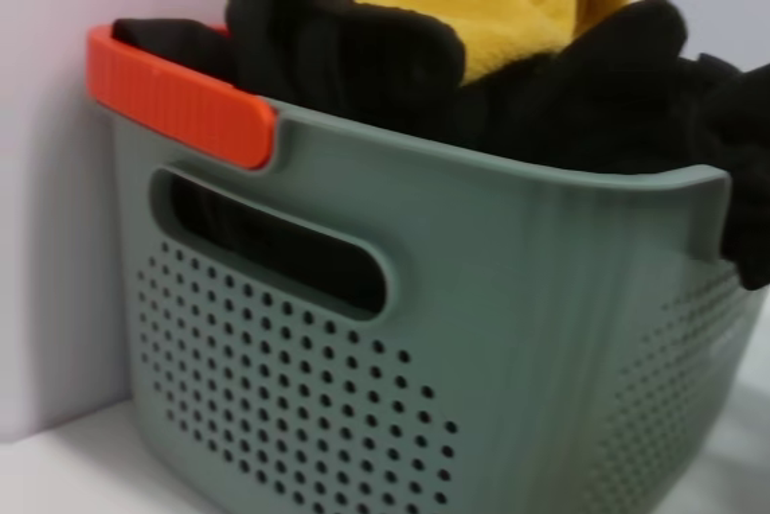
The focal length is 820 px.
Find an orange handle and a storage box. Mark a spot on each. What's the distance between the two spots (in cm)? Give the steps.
Orange handle: at (174, 100), depth: about 27.6 cm
Storage box: at (442, 404), depth: about 26.6 cm
Difference across the image: about 13.5 cm
Depth difference = 27.6 - 26.6 = 1.0 cm
Straight-line distance = sqrt(difference across the image^2 + depth difference^2) = sqrt(13.5^2 + 1.0^2) = 13.5 cm
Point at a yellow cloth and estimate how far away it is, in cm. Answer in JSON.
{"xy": [519, 35], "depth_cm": 29.7}
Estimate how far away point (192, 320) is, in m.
0.327
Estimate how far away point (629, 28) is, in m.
0.264
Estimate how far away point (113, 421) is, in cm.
42.2
